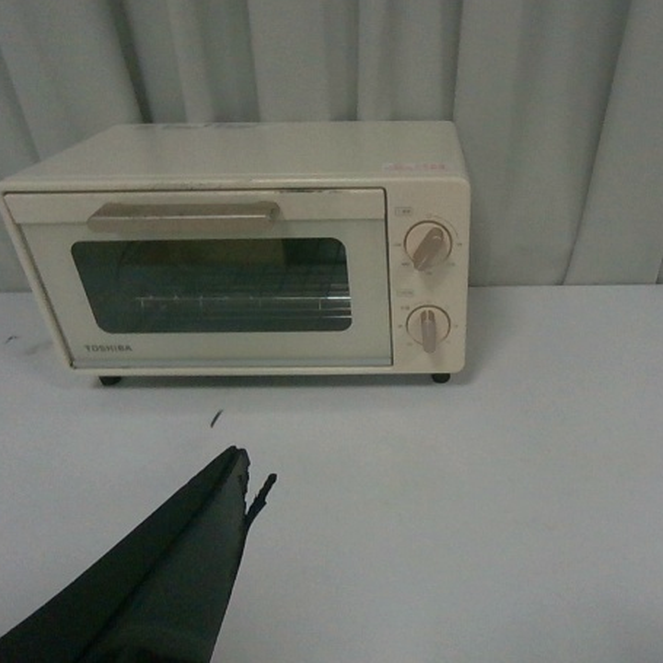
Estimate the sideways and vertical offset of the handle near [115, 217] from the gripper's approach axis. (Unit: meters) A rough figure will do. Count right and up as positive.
-0.22, -0.07

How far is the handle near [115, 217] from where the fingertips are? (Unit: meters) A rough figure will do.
0.38

